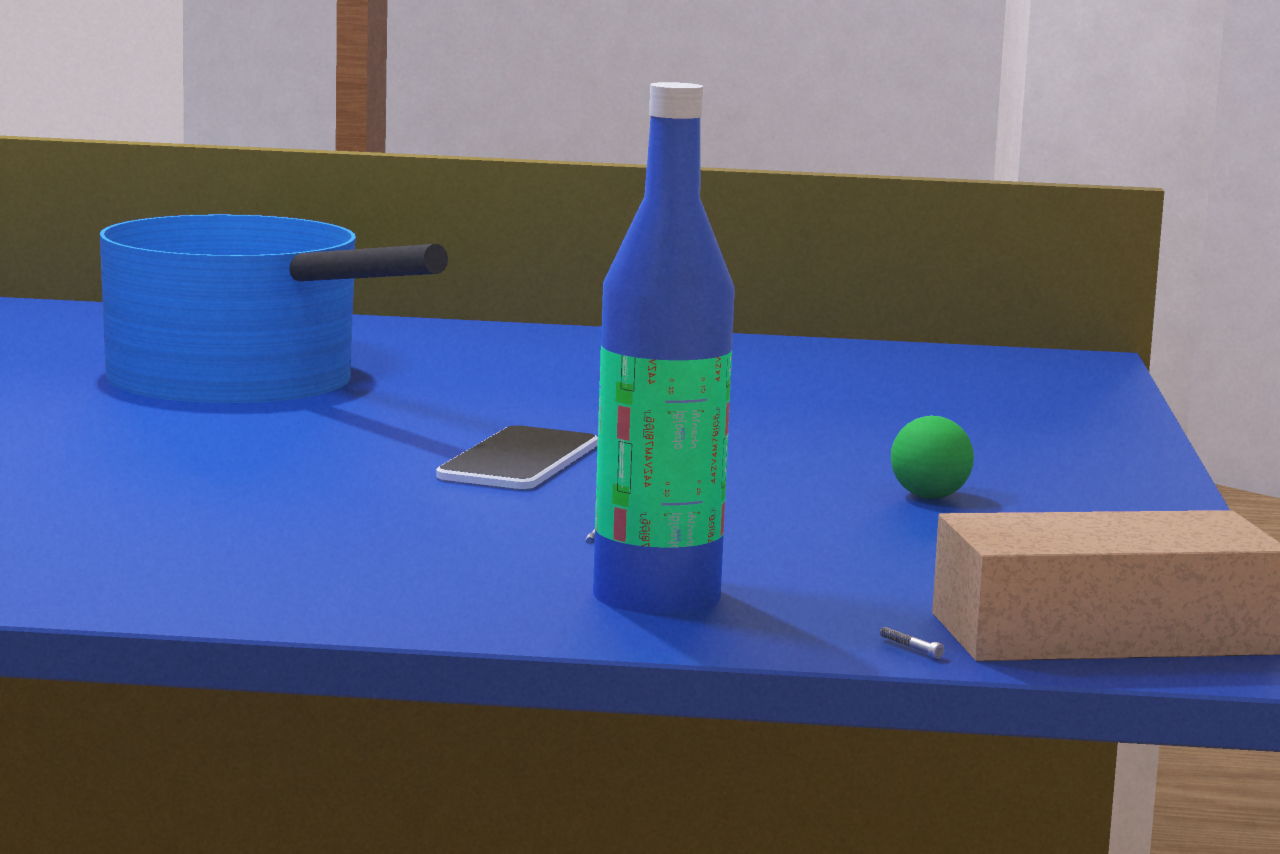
**What's the distance to the pot at 237,304 from the camera position (m)? Roughly is fine.**
About 1.9 m

**Where along the depth axis is the phone at 517,457, counting from the camera (m)? Roughly is fine.**
About 1.8 m

**Give me the range from the camera to the bottle at 665,384. [m] Roughly is fine.**
About 1.4 m

**How much distance separates the camera from the ball at 932,457 (m)? Roughly is fine.**
About 1.7 m

**What's the depth of the spot at 682,445 in this frame (m)? Roughly is fine.**
About 1.4 m

